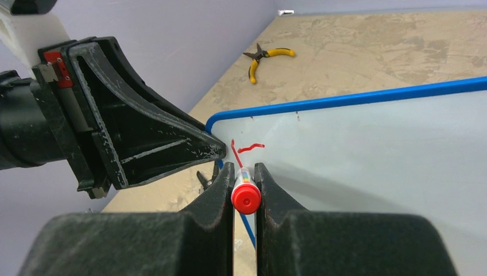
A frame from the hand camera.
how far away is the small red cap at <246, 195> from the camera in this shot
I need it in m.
0.092 metres

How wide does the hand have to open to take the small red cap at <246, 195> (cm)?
1.1 centimetres

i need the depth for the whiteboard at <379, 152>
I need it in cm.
14.9 centimetres

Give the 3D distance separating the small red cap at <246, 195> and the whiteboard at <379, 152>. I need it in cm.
9.9 centimetres

